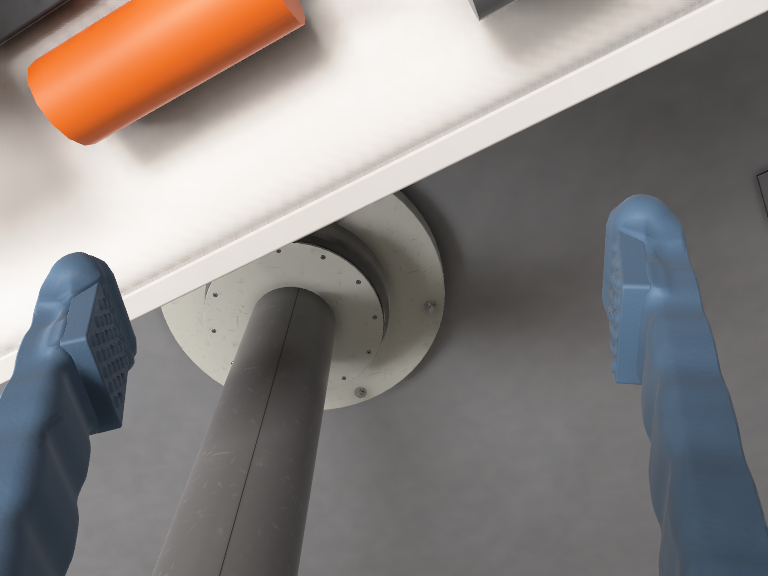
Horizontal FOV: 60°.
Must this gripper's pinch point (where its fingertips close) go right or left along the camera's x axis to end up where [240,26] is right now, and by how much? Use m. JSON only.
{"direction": "left", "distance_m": 0.060}

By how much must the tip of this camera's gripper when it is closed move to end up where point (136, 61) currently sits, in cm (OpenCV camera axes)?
(-11.0, -10.3, 13.5)

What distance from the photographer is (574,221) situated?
1213 mm

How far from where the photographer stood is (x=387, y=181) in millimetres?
371

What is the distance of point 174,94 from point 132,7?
0.139 ft

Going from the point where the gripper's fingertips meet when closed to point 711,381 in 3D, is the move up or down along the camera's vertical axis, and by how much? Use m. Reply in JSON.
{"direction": "down", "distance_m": 0.018}

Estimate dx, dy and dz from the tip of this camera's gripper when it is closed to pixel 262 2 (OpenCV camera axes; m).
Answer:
(-0.048, -0.125, 0.122)

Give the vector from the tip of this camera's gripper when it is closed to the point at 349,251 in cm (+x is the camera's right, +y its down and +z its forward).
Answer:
(-5.3, -6.0, 96.4)

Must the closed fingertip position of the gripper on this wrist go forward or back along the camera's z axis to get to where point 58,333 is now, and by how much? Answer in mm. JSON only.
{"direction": "back", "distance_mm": 35}

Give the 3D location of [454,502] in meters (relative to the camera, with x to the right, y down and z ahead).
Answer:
(0.165, 0.503, 1.559)

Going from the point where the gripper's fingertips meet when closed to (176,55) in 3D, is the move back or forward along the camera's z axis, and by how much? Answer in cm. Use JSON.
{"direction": "forward", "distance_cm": 13.4}

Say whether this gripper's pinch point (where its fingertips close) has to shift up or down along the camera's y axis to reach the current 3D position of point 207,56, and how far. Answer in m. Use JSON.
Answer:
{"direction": "up", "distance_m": 0.106}

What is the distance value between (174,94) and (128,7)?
0.043 m

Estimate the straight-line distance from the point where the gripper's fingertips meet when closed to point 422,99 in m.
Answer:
0.214

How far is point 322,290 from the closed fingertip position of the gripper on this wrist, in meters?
0.961

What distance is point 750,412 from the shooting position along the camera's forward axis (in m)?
1.414

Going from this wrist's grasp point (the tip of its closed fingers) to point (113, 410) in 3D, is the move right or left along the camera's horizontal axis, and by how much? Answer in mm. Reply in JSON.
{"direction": "left", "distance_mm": 54}

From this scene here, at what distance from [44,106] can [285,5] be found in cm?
12.8

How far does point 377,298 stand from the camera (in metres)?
1.139

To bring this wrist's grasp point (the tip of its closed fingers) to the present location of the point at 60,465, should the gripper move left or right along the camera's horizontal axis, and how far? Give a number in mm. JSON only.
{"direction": "left", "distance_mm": 53}
